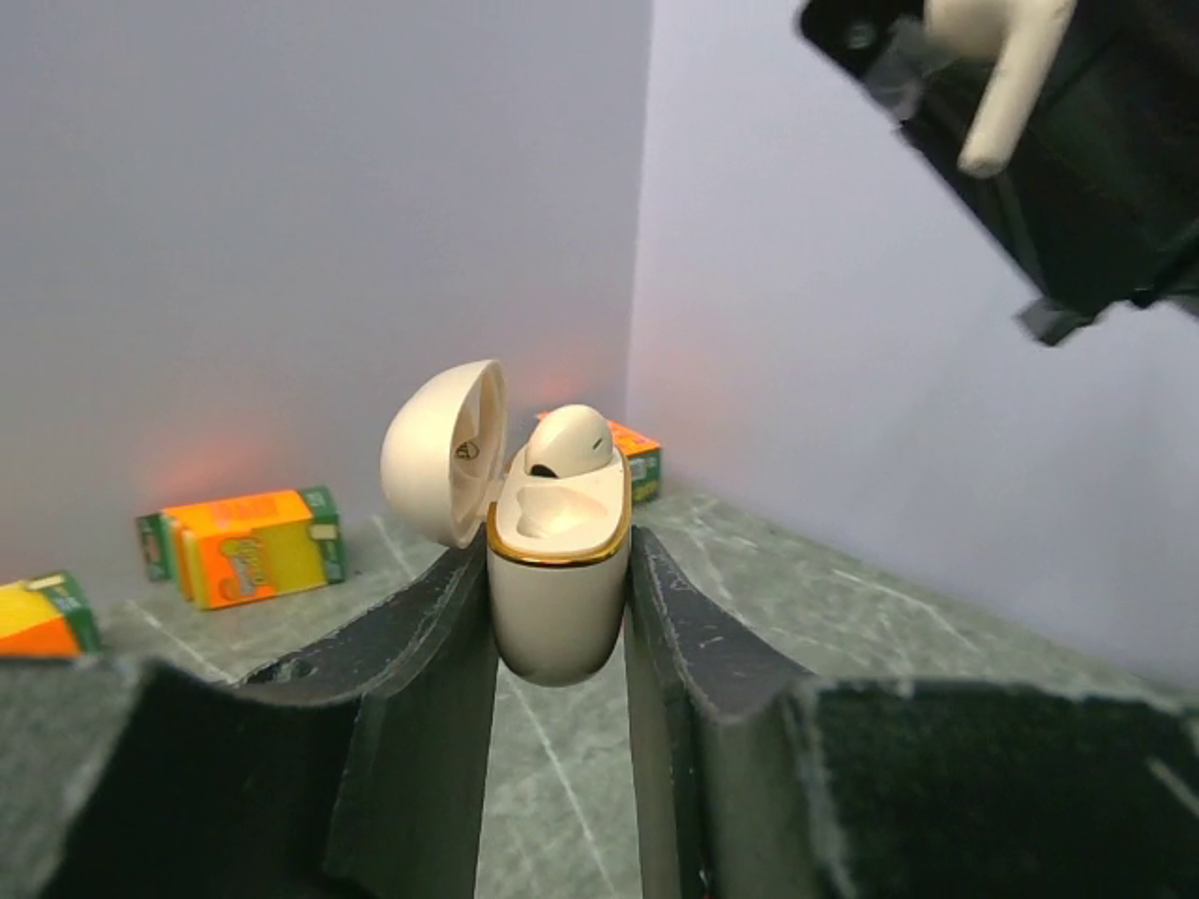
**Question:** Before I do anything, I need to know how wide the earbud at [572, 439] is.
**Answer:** Approximately 1.5 centimeters.

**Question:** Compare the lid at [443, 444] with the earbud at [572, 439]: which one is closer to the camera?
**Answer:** The lid.

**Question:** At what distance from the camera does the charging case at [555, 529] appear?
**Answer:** Approximately 11.6 centimeters.

